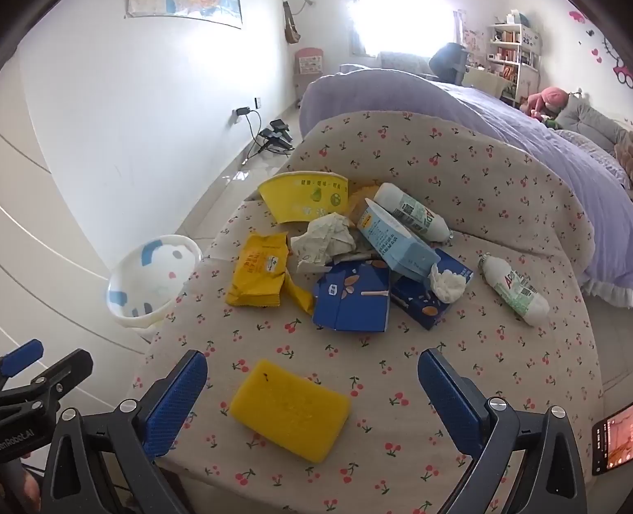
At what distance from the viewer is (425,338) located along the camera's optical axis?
0.228 meters

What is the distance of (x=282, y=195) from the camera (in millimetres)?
334

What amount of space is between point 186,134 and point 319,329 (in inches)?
37.25

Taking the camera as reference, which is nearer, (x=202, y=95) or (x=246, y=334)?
(x=246, y=334)

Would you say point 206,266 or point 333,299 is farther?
point 206,266

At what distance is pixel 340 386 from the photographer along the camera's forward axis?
0.201m

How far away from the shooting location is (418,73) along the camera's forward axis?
5.996ft

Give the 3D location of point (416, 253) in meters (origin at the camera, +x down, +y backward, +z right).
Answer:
(-0.004, -0.219, 0.092)

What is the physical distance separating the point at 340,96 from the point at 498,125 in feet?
1.083

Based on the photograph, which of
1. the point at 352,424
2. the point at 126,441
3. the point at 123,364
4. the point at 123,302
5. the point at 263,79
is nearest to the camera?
the point at 126,441

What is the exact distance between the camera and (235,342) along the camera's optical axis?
0.238m

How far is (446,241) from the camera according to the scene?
1.060ft

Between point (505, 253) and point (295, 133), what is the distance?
5.736 ft

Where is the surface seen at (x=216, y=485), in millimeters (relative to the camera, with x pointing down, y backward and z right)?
(192, -136, -86)

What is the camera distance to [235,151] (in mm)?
1257

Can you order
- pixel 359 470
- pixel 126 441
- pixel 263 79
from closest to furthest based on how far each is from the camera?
pixel 126 441 → pixel 359 470 → pixel 263 79

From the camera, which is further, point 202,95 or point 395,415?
point 202,95

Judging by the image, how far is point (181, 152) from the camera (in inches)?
31.65

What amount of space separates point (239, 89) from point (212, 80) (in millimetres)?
324

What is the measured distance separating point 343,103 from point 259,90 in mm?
1589

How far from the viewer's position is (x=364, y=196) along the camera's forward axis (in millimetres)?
349

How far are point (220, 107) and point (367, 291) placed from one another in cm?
122.1

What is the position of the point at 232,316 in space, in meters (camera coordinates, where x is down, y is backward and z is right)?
(0.064, -0.261, -0.092)
